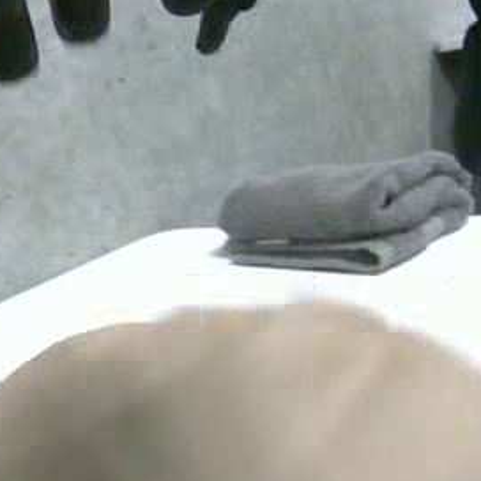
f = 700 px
the grey towel at pixel (359, 220) length (mm)	230
